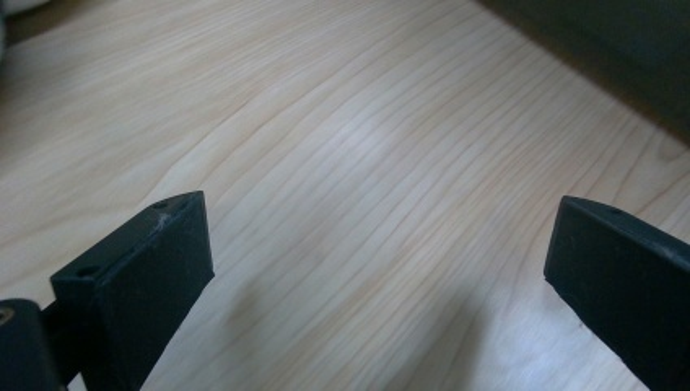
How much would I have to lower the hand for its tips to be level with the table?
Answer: 1.5 cm.
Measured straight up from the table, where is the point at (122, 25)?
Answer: 0.0 cm.
